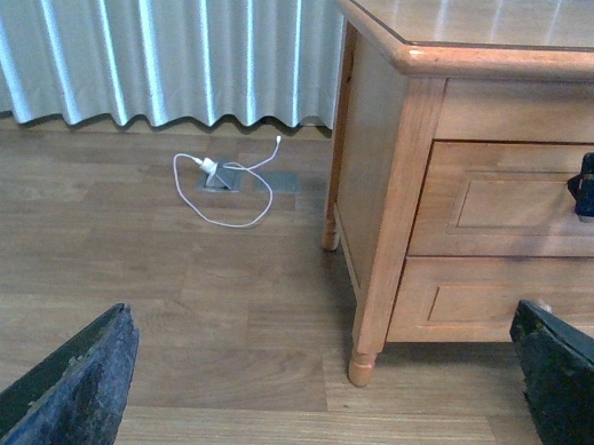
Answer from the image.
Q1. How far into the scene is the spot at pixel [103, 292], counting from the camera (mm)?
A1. 856

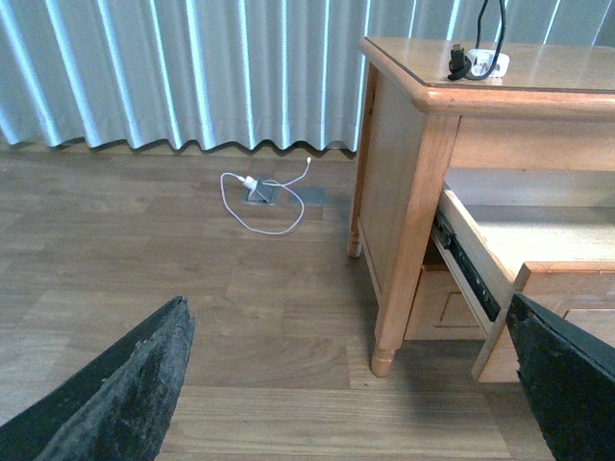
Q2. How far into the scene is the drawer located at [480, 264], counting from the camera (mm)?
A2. 387

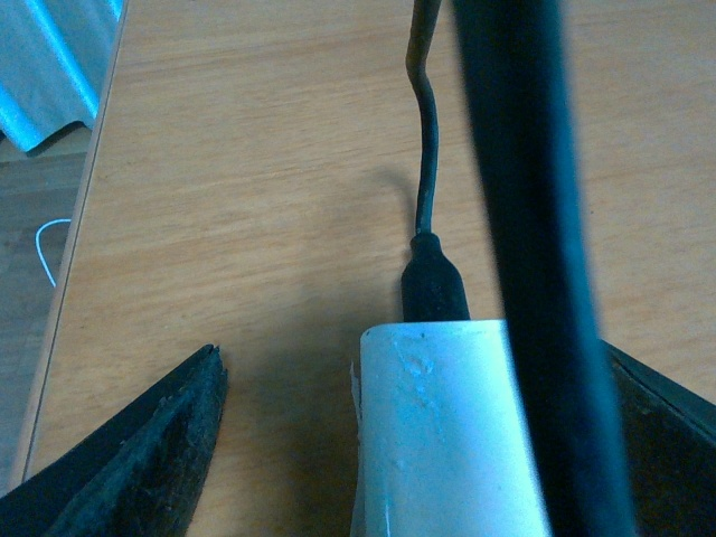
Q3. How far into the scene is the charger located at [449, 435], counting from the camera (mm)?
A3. 81

